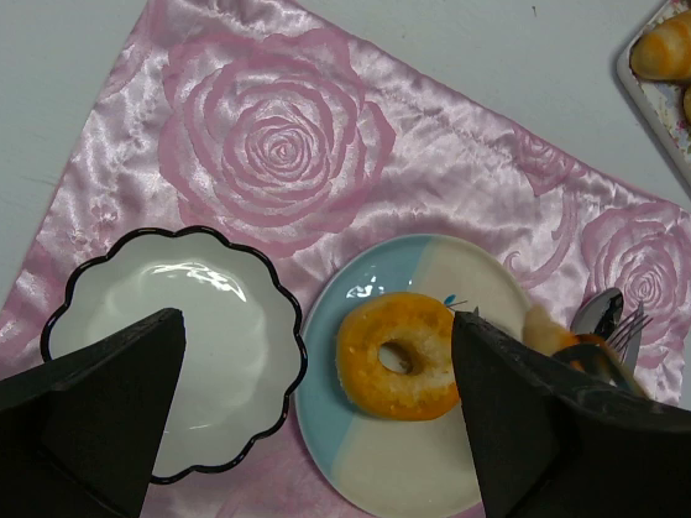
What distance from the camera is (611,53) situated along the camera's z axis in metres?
0.467

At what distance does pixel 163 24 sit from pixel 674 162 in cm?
47.9

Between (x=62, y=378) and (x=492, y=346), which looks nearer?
(x=62, y=378)

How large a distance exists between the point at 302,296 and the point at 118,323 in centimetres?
11.7

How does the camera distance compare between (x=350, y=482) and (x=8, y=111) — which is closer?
(x=8, y=111)

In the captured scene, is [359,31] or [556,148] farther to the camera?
[556,148]

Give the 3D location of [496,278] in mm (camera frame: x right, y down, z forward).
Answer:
(120, 16, 388)

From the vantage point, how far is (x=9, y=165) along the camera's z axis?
277mm

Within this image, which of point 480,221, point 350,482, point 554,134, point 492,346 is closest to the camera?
point 492,346

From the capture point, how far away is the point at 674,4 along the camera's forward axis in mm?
495

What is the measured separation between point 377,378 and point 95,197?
0.675 feet

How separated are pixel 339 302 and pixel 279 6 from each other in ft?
0.689

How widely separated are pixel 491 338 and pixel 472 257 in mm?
269

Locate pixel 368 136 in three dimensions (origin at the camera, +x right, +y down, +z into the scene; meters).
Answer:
(0.017, -0.089, 0.357)

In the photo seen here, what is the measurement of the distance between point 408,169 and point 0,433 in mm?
330

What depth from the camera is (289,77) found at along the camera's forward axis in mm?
338

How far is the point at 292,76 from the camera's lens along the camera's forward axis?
0.339m

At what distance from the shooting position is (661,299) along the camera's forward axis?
45.9 centimetres

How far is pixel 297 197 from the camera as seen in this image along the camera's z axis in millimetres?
336

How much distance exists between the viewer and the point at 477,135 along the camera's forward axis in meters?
0.386

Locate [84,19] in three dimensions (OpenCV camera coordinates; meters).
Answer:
(-0.163, -0.150, 0.298)

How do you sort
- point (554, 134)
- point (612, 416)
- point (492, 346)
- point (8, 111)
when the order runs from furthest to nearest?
point (554, 134) → point (8, 111) → point (492, 346) → point (612, 416)

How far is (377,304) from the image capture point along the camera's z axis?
314 millimetres
